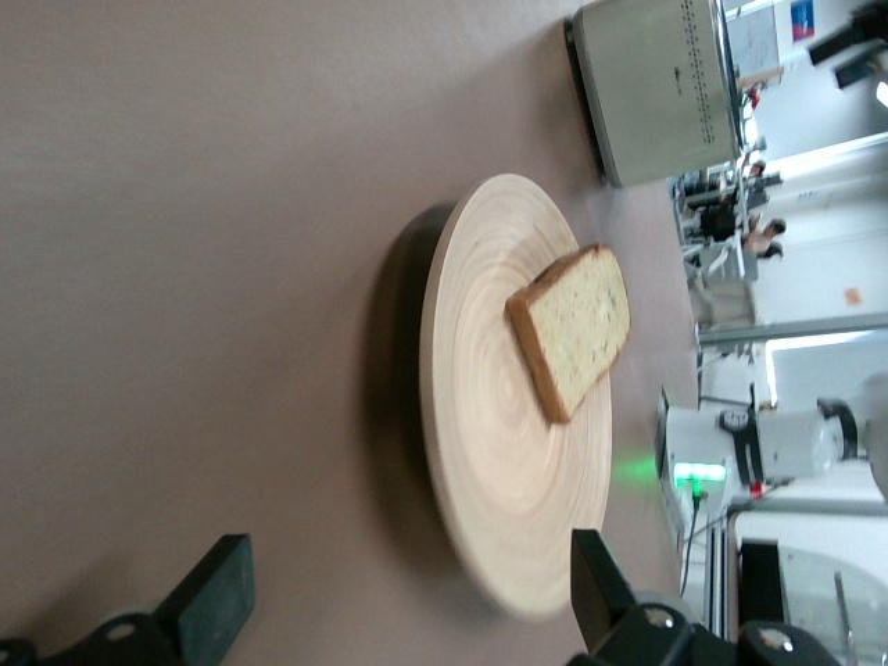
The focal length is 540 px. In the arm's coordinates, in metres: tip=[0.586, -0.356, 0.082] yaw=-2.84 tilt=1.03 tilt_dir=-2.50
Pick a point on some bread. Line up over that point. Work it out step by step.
Bread: at (569, 315)
Going straight down, the gripper lands at: (237, 524)
Gap right in the image: about 0.267 m
Gap up in the image: about 0.131 m
Image right, in the arm's axes = (cos(yaw), sin(yaw)) = (cos(-2.84), sin(-2.84)) = (-0.955, -0.297)
Image up, in the arm's axes = (-sin(yaw), cos(yaw)) = (0.297, -0.955)
Move = gap right * image right + gap up * image up = 0.267 * (-0.955, -0.297) + 0.131 * (0.297, -0.955) = (-0.216, -0.204) m
New position = tip + move = (0.586, -0.356) + (-0.216, -0.204) = (0.370, -0.560) m
Length of the move = sqrt((-0.216)^2 + (-0.204)^2) = 0.297 m
Lined up before the move (within 0.02 m)? 0.297 >= 0.02, so no
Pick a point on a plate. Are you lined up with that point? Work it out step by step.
Plate: at (519, 479)
Going straight down, the gripper lands at: (237, 524)
Gap right in the image: about 0.227 m
Gap up in the image: about 0.006 m
Image right, in the arm's axes = (cos(yaw), sin(yaw)) = (cos(-2.84), sin(-2.84)) = (-0.955, -0.297)
Image up, in the arm's axes = (-sin(yaw), cos(yaw)) = (0.297, -0.955)
Move = gap right * image right + gap up * image up = 0.227 * (-0.955, -0.297) + 0.006 * (0.297, -0.955) = (-0.215, -0.073) m
New position = tip + move = (0.586, -0.356) + (-0.215, -0.073) = (0.371, -0.429) m
Length of the move = sqrt((-0.215)^2 + (-0.073)^2) = 0.227 m
Lined up (within 0.02 m)? 0.227 >= 0.02, so no
